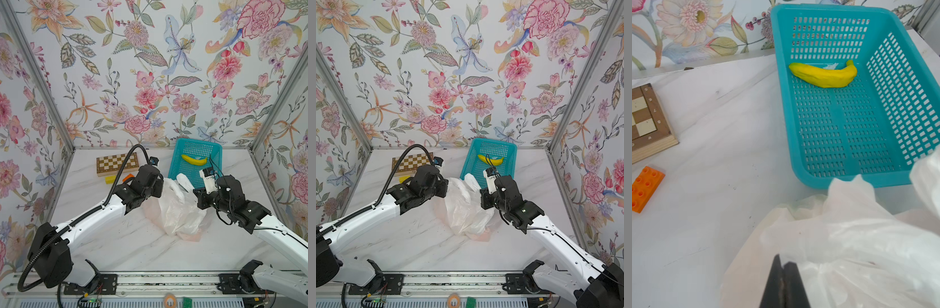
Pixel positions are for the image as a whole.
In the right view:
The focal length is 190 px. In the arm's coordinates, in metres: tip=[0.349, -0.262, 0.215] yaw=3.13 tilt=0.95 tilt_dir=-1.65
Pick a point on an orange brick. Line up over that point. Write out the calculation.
Orange brick: pixel (642, 189)
Where the gripper would land: (769, 266)
Error right in the picture ≈ -0.199 m
Error up in the picture ≈ 0.100 m
Picture right, in the arm's axes = (cos(yaw), sin(yaw)) = (cos(3.13), sin(3.13)) = (-1.000, 0.012)
Picture up, in the arm's axes = (-sin(yaw), cos(yaw)) = (-0.012, -1.000)
Move = error right * picture right + error up * picture up = -0.199 * (-1.000, 0.012) + 0.100 * (-0.012, -1.000) = (0.198, -0.102) m
New position = tip + move = (0.349, -0.262) + (0.198, -0.102) = (0.547, -0.364) m
Length of the move = sqrt(0.198^2 + (-0.102)^2) = 0.223 m
Already lined up (within 0.02 m)? 0.223 >= 0.02, so no
